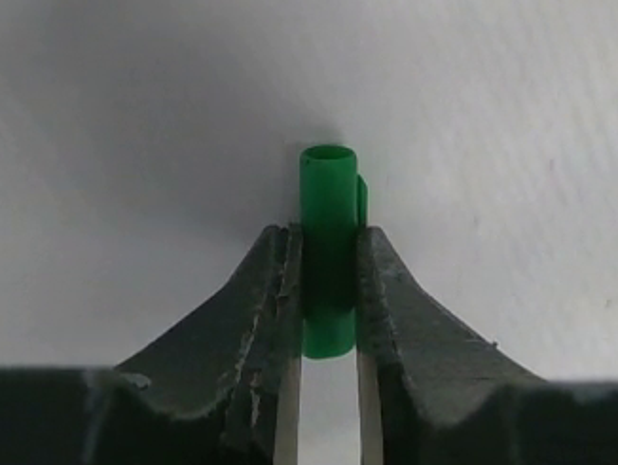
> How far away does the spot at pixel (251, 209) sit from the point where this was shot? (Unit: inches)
6.0 inches
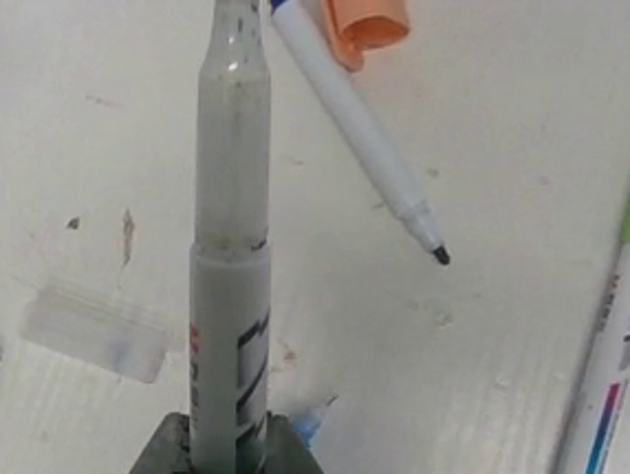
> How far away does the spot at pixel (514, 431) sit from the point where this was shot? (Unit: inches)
8.8 inches
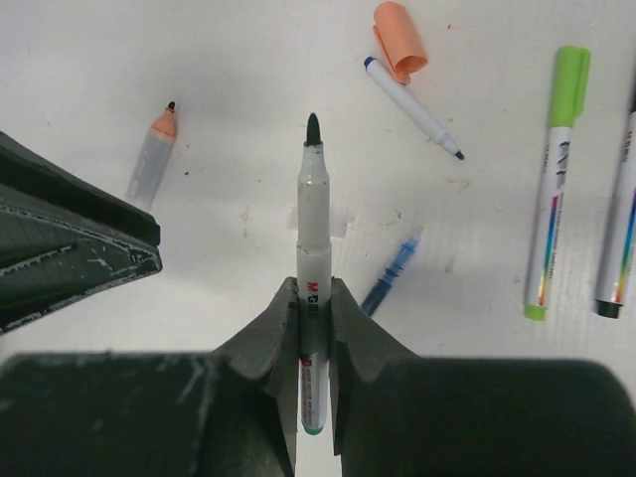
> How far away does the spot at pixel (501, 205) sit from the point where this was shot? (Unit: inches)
8.4 inches
